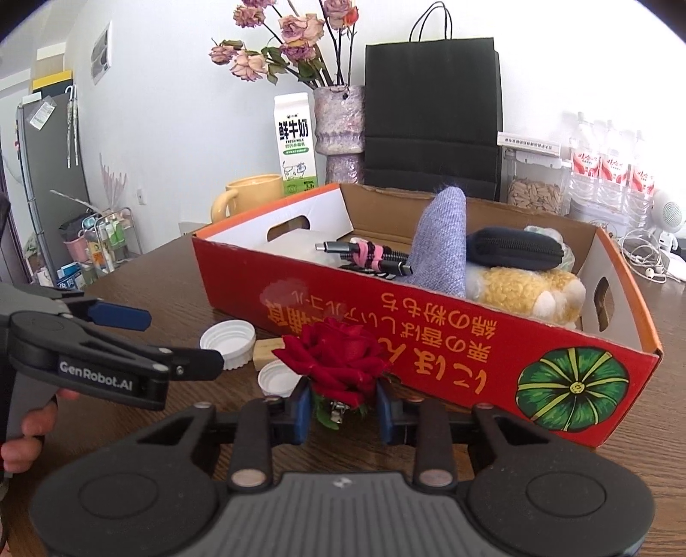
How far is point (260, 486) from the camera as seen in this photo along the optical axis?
0.053 meters

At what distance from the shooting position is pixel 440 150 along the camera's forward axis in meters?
0.485

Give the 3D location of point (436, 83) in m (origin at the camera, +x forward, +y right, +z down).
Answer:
(0.428, 0.158, -0.386)

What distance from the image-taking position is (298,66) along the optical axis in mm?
513

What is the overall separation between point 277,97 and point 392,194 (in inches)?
15.81

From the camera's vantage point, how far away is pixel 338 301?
178 millimetres

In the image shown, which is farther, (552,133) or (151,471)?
(552,133)

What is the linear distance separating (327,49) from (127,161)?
1.361 meters

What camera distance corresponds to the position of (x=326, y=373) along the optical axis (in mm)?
126

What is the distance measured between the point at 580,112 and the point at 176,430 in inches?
26.53

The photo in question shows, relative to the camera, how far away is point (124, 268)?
40.2cm

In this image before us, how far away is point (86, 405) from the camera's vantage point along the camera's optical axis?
0.570 feet

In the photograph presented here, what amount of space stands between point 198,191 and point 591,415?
4.133 feet

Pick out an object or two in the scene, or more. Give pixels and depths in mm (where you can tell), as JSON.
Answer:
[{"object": "red box", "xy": [428, 334], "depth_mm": 154}, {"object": "grey-blue cloth", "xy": [443, 239], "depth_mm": 201}, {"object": "yellow plush", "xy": [527, 291], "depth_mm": 164}, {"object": "black zip pouch", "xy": [514, 248], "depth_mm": 185}, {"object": "bundled usb cable", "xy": [368, 256]}]

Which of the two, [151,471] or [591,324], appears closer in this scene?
[151,471]

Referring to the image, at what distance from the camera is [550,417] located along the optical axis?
0.440 feet

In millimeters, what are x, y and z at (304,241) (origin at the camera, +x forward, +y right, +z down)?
(264, -34, -58)

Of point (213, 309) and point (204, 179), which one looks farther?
point (204, 179)
